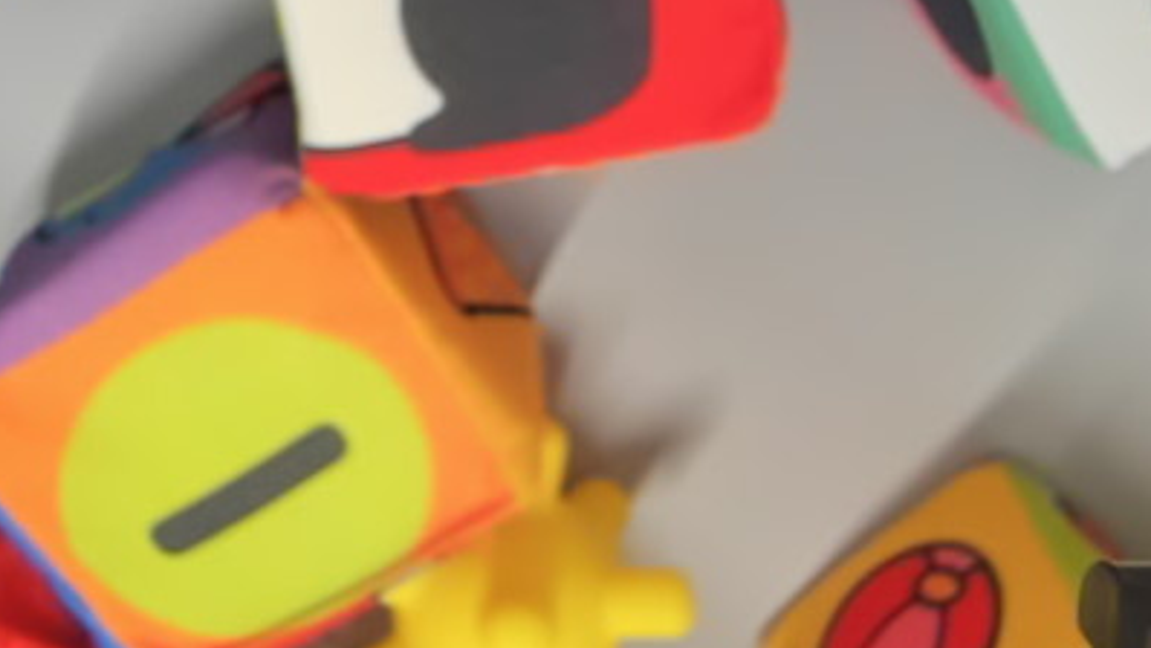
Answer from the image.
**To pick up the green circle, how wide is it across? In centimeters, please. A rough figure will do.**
6 centimetres

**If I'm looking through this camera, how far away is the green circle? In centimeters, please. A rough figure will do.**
25 centimetres

